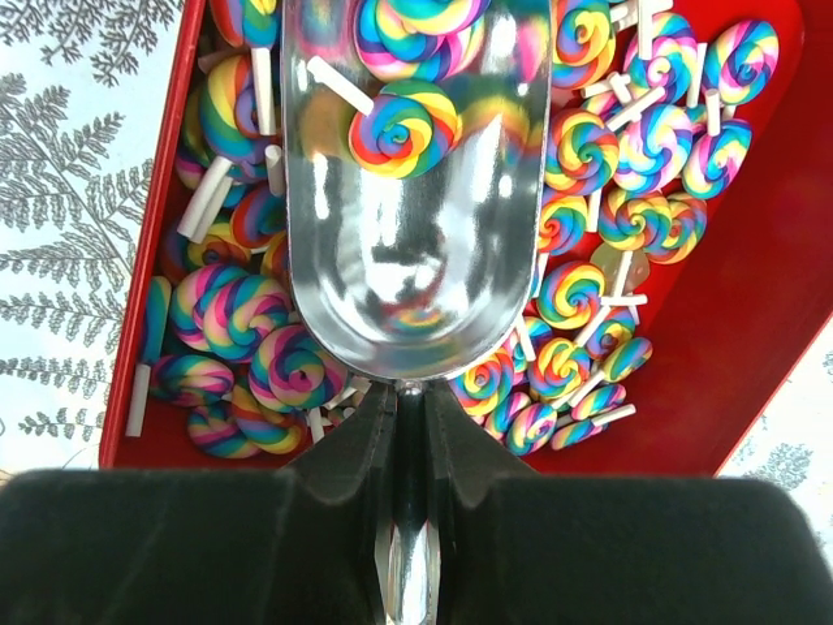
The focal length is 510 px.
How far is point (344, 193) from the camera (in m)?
0.123
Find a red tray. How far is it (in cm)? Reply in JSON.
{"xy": [736, 313], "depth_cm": 18.2}
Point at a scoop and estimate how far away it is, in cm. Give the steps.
Position in the image: (411, 267)
Edges: (286, 190), (540, 190)
Span in pixels = 540 - 286 = 254 px
Real span ≈ 6.1 cm
Distance = focal length × real span / span in pixels = 510 × 6.1 / 254 = 12.2 cm
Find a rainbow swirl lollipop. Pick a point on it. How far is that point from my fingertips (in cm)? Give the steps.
Where the fingertips would meet: pixel (412, 384), depth ≈ 14.9 cm
Rainbow swirl lollipop: pixel (411, 129), depth ≈ 11.9 cm
Forward = object depth - fingertip depth = 11.9 - 14.9 = -3.0 cm
Right of the fingertips ≈ 0.0 cm
Down from the fingertips ≈ -6.3 cm
Straight-line distance = √(forward² + right² + down²) = √((-3.0)² + 0.0² + (-6.3)²) = 7.0 cm
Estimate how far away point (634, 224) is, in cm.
17.3
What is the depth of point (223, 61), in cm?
12.1
